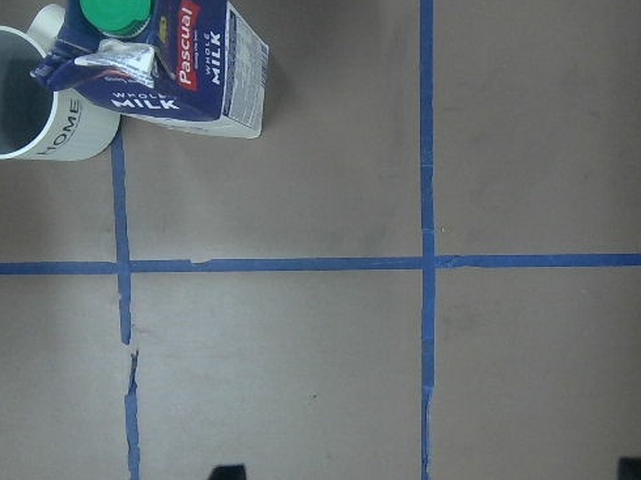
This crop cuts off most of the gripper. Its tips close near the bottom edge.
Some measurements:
**Question:** Still short of the cup after the jaws advance 20 centimetres straight ahead? Yes or no?
**Answer:** yes

**Question:** Where does the cup sit laterally compared with the fingertips?
**Answer:** left 28.8 centimetres

**Question:** Please tell me how far I should go up or down in the gripper's frame to center on the cup.
**Answer:** up 12.7 centimetres

